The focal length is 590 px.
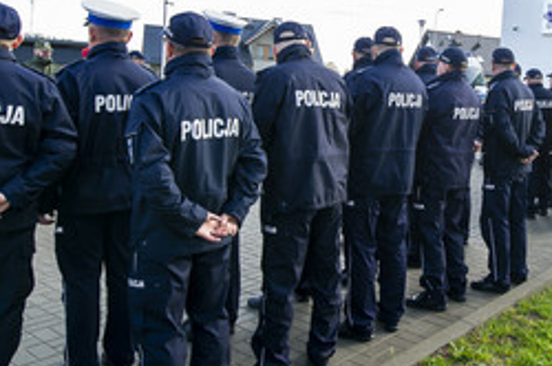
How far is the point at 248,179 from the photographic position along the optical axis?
3.47 meters

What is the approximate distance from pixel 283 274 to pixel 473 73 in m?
24.6

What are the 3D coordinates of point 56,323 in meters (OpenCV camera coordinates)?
(-1.58, 1.03, 5.26)

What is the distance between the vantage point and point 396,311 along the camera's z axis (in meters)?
4.72

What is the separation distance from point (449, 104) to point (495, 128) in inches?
35.0

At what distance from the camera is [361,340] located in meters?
4.62

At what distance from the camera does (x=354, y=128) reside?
451cm

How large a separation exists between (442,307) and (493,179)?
4.32ft

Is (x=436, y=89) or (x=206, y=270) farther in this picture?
(x=436, y=89)

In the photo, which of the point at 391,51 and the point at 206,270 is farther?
the point at 391,51

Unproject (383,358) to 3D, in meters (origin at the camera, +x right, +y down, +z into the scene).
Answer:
(0.79, 1.23, 4.30)

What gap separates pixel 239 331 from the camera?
4947 millimetres

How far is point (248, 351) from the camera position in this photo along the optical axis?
15.0 feet

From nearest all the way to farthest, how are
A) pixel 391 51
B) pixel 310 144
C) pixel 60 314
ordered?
pixel 310 144 → pixel 391 51 → pixel 60 314

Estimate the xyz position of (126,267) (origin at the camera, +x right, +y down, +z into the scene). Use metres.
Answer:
(-0.88, 0.51, 4.19)

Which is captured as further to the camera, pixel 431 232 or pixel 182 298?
pixel 431 232

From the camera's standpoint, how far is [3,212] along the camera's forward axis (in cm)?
347

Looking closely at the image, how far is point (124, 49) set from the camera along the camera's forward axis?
4098 millimetres

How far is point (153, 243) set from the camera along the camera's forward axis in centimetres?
329

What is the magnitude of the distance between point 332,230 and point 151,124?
4.64 ft

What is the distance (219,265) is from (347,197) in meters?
1.36

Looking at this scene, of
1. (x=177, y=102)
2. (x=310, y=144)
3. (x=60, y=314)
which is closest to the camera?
(x=177, y=102)

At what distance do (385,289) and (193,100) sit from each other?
2.33 meters
